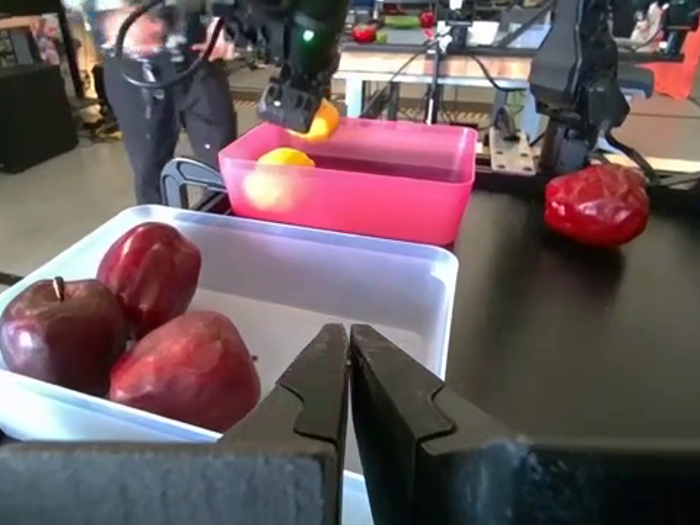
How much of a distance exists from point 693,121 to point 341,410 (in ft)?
15.10

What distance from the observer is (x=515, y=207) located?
0.54m

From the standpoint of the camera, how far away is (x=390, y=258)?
0.33 m

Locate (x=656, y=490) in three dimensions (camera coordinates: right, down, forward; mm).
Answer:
(23, 17, 37)

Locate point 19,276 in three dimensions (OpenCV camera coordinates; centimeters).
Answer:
(-140.7, 5.9, 188.0)

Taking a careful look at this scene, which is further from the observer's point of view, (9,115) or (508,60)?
(9,115)

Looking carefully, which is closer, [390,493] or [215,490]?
[215,490]

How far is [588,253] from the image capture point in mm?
464

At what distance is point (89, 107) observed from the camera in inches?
152.30

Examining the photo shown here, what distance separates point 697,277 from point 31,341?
0.51m

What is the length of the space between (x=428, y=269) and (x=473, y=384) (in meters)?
0.08

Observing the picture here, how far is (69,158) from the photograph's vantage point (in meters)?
3.11

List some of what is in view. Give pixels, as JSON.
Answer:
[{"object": "lemon", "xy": [317, 120]}]

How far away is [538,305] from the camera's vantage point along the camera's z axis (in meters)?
0.39

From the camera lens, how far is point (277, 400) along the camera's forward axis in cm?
6.7

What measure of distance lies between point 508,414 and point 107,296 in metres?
0.25

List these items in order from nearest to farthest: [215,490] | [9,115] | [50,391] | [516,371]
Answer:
[215,490], [50,391], [516,371], [9,115]

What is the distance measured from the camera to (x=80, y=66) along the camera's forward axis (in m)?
4.25
